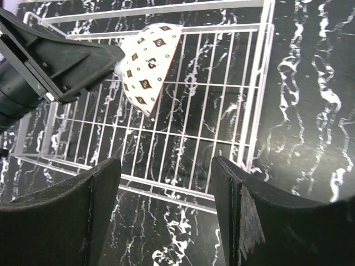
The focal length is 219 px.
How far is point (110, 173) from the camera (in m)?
0.124
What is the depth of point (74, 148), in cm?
48.5
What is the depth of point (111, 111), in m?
0.457
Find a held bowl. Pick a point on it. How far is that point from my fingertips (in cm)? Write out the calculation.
Where the fingertips would meet: pixel (166, 159), depth ≈ 14.9 cm
Held bowl: pixel (147, 66), depth ≈ 22.0 cm
Forward = object depth - fingertip depth = 22.0 - 14.9 = 7.1 cm
Right of the fingertips ≈ -2.3 cm
Down from the fingertips ≈ -8.6 cm
Straight-line distance = √(forward² + right² + down²) = √(7.1² + (-2.3)² + (-8.6)²) = 11.4 cm
